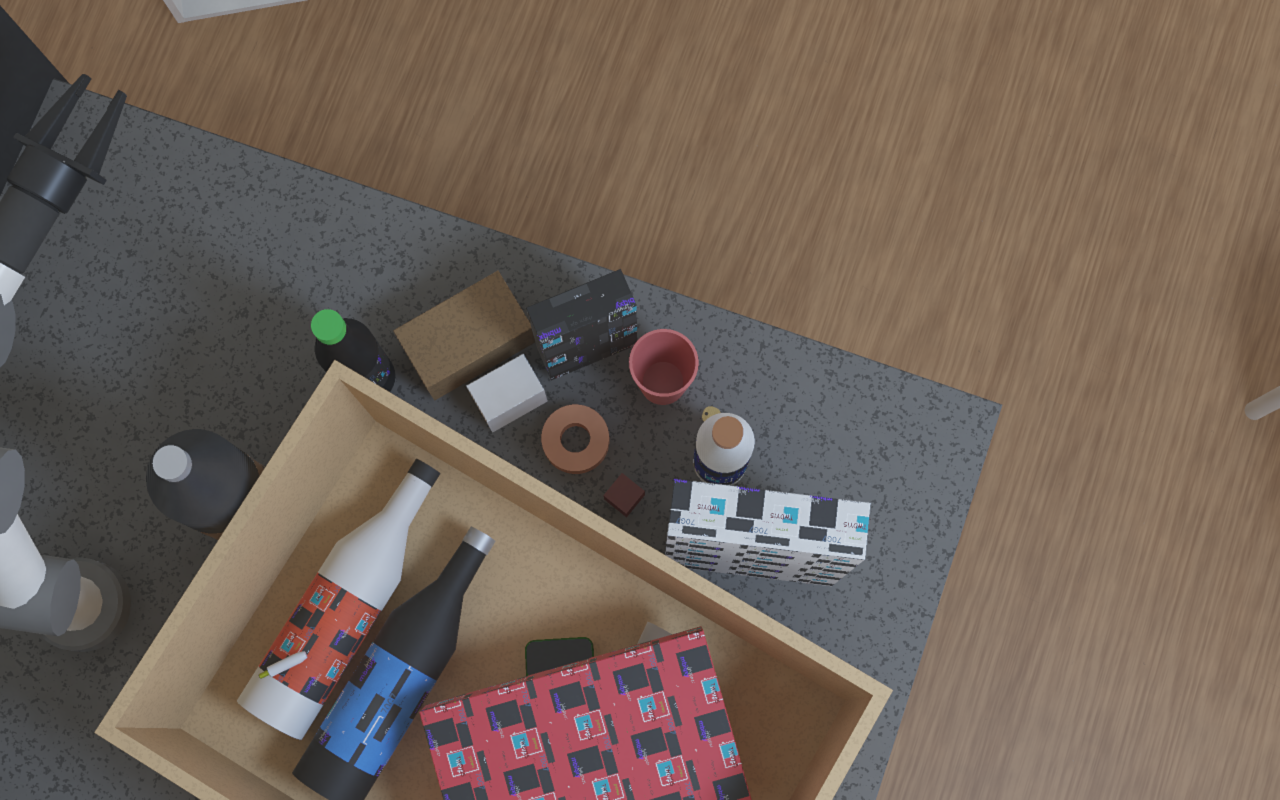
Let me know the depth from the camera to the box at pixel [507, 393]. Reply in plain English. It's about 172 centimeters away.
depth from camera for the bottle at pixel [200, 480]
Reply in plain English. Somewhere near 149 centimeters.
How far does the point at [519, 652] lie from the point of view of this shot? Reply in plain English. About 173 centimeters.
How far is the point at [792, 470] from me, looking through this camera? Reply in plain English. Roughly 177 centimeters from the viewpoint.
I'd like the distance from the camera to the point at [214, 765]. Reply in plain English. 162 centimeters from the camera.
